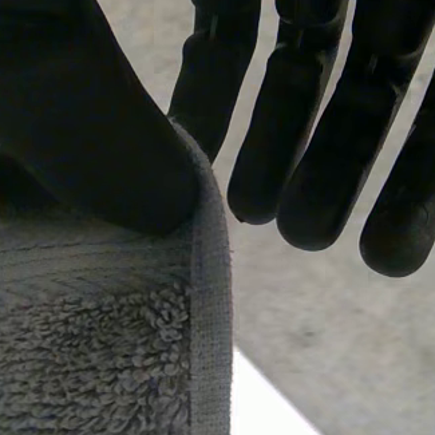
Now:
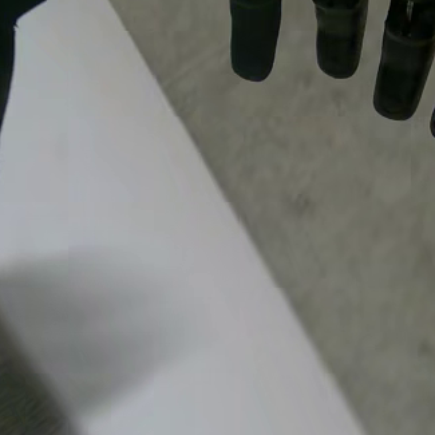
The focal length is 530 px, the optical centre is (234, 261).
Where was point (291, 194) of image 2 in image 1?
[292, 330]
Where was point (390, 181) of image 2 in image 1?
[376, 299]
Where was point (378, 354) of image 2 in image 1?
out of view
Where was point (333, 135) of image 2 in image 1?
[315, 271]
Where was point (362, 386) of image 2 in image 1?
out of view
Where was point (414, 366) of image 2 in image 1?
out of view
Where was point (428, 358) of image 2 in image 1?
out of view
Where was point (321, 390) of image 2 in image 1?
out of view
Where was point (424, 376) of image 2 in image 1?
out of view
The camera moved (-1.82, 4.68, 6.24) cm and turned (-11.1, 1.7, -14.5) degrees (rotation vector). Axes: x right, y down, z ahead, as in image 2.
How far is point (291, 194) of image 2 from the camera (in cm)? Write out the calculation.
Same point in image 1: (292, 330)
Lens distortion: small
With the camera's turn undone = (292, 330) rotated by (11.1, -1.7, 14.5) degrees = (270, 238)
Disparity in y = 238 - 194 = 44 px
Pixels from centre = 238 - 261 = -23 px
Depth = (focal length * move down - pixels from centre * move ahead) / disparity = (530 * 4.68 - (-23) * 6.24) / 44 = (2480.4 - (-143.52)) / 44 = 2623.92 / 44 = 59.6 cm
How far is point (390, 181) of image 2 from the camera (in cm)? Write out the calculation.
Same point in image 1: (376, 299)
Lens distortion: small
With the camera's turn undone = (376, 299) rotated by (11.1, -1.7, 14.5) degrees = (358, 229)
Disparity in y = 229 - 181 = 48 px
Pixels from centre = 229 - 261 = -32 px
Depth = (focal length * move down - pixels from centre * move ahead) / disparity = (530 * 4.68 - (-32) * 6.24) / 48 = (2480.4 - (-199.68)) / 48 = 2680.08 / 48 = 55.8 cm
